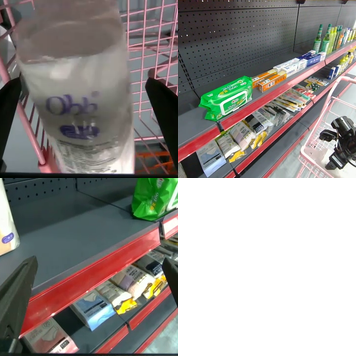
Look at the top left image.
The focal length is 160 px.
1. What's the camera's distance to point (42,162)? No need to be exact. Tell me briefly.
Maybe 7 in.
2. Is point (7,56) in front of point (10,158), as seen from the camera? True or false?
true
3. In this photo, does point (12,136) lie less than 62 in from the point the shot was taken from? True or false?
true
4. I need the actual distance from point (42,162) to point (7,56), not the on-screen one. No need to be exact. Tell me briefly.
About 21 in apart.
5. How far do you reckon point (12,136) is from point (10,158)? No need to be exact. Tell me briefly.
Straight line: 11 in.
